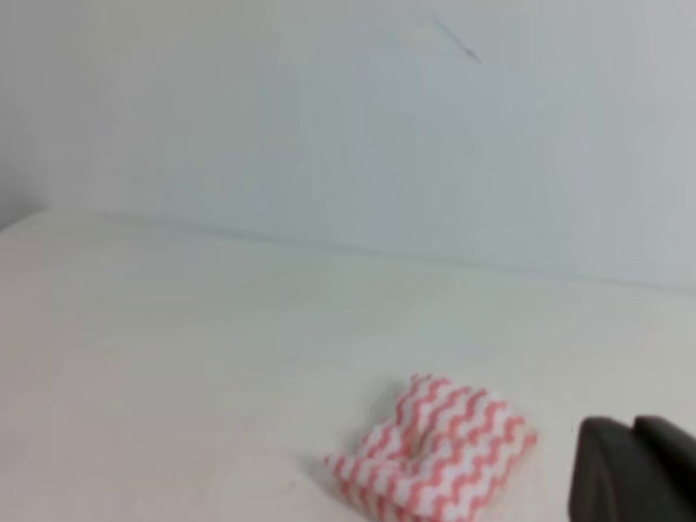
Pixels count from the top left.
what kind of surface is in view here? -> A plain, pale off-white flat surface with a light wall or panel behind it.
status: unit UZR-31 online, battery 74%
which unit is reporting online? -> UZR-31
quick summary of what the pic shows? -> A crumpled red and white zigzag-patterned cloth lies on a pale flat surface, with a dark object at the lower right edge.
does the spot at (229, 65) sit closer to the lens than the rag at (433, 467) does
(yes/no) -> No.
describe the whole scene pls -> A pale, mostly empty surface runs back to a light bluish-grey wall or panel with a small dark mark near its top. A bunched-up cloth with red and white wavy stripes sits toward the bottom of the view. A dark, blurry shape, probably part of the gripper, pokes in at the lower right corner.
